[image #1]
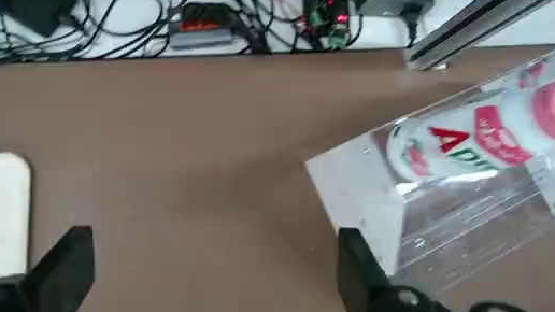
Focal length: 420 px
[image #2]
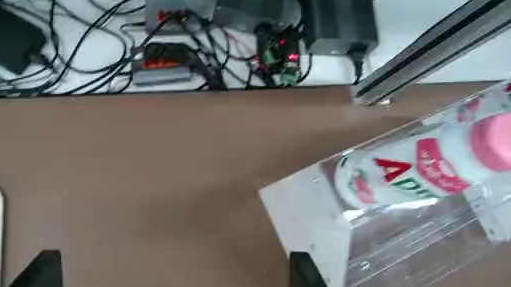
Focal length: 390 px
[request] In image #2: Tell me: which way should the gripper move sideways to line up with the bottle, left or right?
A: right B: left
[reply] A
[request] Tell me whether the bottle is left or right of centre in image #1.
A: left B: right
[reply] B
